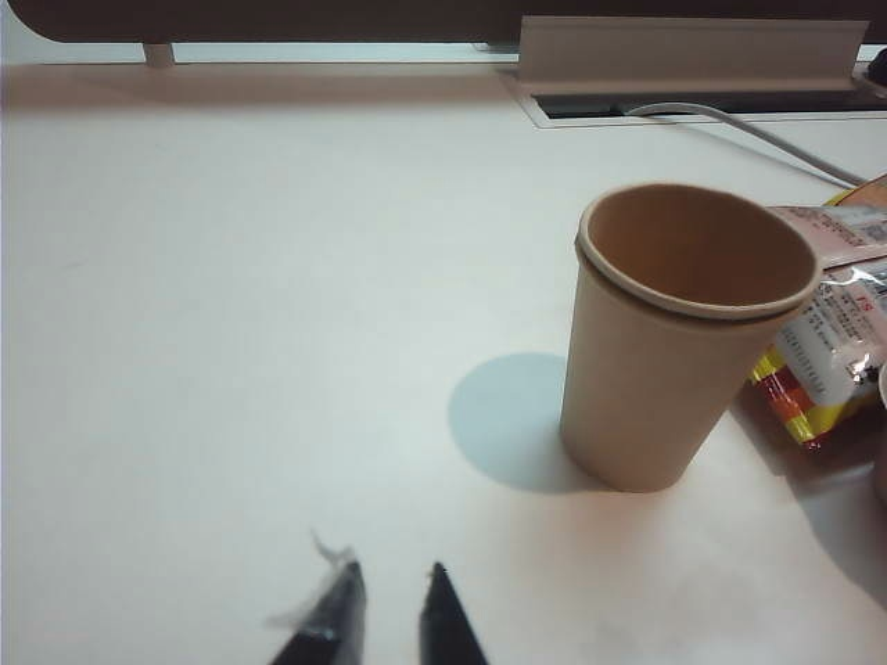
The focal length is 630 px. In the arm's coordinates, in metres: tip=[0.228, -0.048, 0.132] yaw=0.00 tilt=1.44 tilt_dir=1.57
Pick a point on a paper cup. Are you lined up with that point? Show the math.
Paper cup: at (686, 334)
Going straight down, the gripper lands: below the picture
Offset right in the picture: about 0.075 m
Offset up in the picture: about 0.092 m
Picture right, in the arm's axes = (cos(yaw), sin(yaw)) = (cos(0.00), sin(0.00)) = (1.000, 0.000)
Picture up, in the arm's axes = (-sin(yaw), cos(yaw)) = (0.000, 1.000)
Move = offset right * picture right + offset up * picture up = 0.075 * (1.000, 0.000) + 0.092 * (0.000, 1.000) = (0.075, 0.092) m
New position = tip + move = (0.228, -0.048) + (0.075, 0.092) = (0.303, 0.044) m
Distance to move = sqrt(0.075^2 + 0.092^2) = 0.119 m
Lined up (within 0.02 m)? 0.119 >= 0.02, so no
